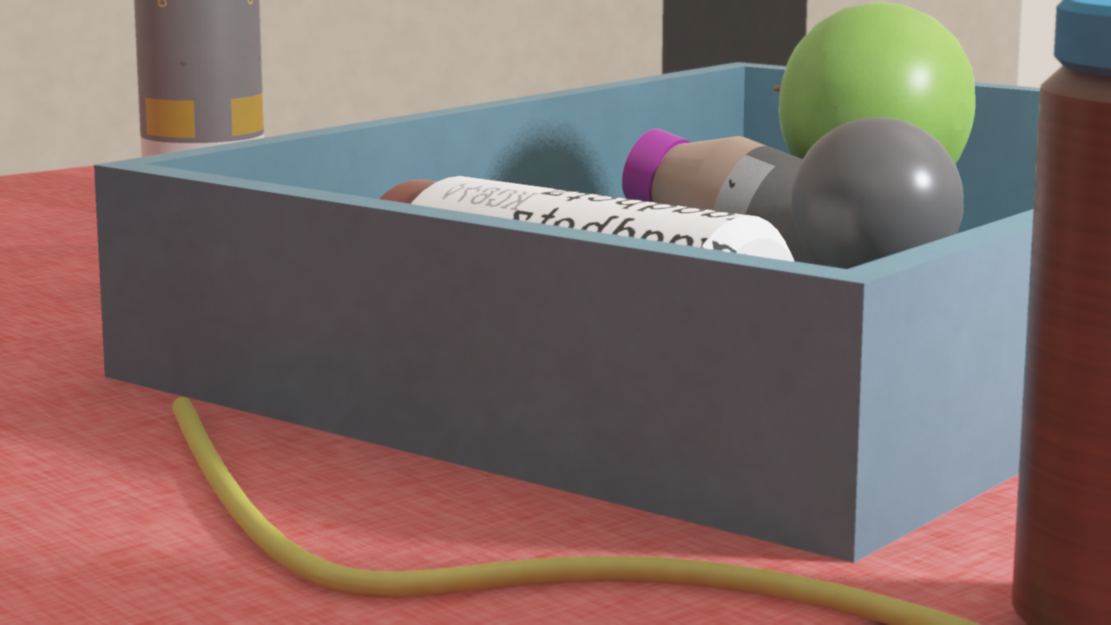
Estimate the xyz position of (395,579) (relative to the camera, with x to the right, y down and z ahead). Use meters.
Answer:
(-0.040, 0.066, 0.508)

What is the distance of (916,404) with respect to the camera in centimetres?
55.0

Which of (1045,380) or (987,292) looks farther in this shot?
(987,292)

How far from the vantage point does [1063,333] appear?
455mm

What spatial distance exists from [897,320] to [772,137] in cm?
45.9

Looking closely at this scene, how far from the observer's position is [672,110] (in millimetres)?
944

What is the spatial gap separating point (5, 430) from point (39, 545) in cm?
11.3

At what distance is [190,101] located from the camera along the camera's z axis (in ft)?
3.191

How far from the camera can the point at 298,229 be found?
0.641m

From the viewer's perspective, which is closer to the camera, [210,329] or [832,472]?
[832,472]

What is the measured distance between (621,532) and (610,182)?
0.376 meters

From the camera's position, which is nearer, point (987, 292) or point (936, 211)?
point (987, 292)

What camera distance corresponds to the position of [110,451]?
0.629 meters

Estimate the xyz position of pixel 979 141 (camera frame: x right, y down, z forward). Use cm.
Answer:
(19.0, -7.7, 91.7)

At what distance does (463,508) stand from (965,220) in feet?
1.385

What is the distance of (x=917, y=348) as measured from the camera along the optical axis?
0.546m

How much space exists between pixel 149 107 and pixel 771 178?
37.2cm

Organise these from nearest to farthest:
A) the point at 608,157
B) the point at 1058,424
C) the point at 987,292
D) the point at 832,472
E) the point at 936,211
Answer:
the point at 1058,424
the point at 832,472
the point at 987,292
the point at 936,211
the point at 608,157

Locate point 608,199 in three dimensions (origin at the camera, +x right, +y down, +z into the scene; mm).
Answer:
(17, -36, 643)

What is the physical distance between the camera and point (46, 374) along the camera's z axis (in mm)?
718

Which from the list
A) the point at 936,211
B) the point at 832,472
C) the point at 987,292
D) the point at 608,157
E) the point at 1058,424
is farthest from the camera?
the point at 608,157

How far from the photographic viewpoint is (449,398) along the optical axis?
61.4 cm

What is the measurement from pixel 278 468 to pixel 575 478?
92 mm
